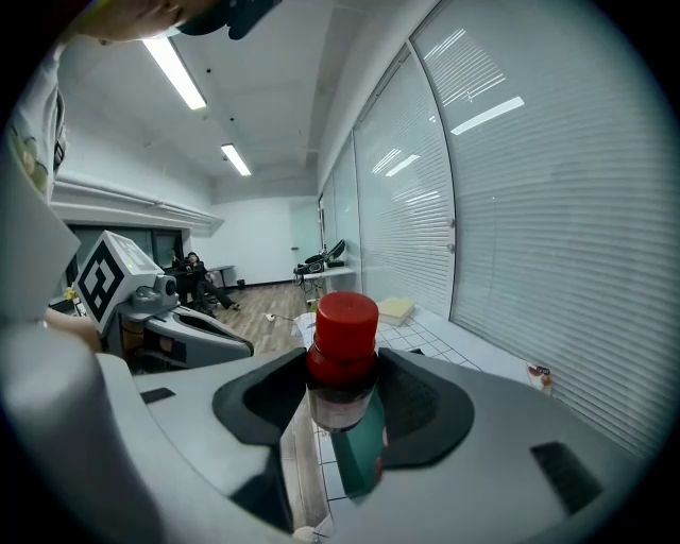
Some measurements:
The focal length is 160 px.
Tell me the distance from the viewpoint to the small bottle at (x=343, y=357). 72 mm.
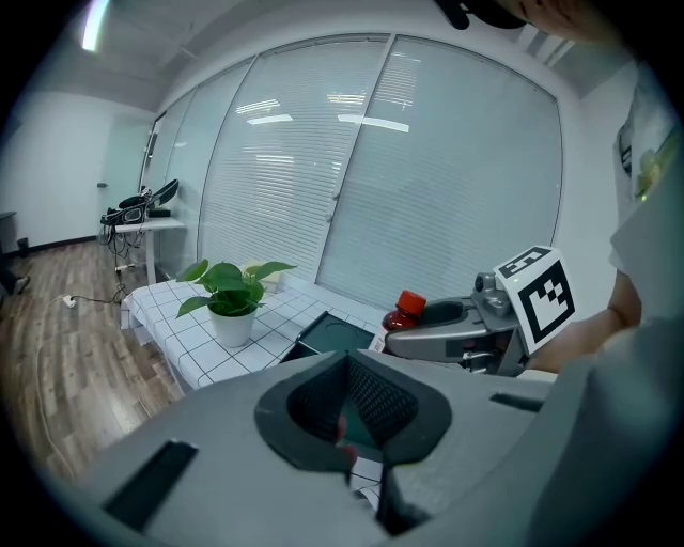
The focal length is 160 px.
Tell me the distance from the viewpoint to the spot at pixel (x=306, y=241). 787 mm.
